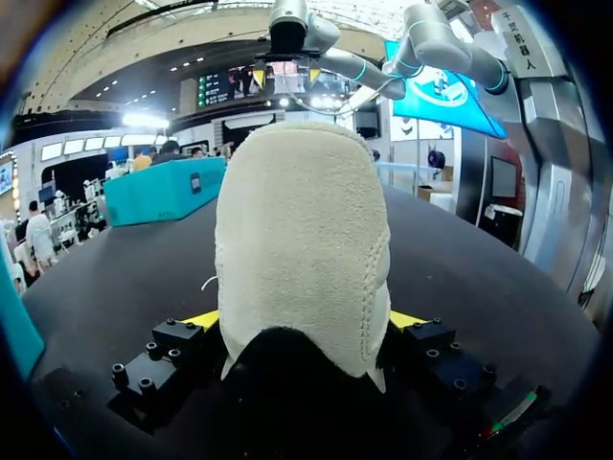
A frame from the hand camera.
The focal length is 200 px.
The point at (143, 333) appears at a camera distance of 11.2 cm.
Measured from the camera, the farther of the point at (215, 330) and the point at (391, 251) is the point at (391, 251).
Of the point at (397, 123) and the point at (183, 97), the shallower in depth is the point at (397, 123).
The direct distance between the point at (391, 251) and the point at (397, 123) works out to 492.6 cm.
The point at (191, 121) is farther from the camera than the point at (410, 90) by 400.0 cm.
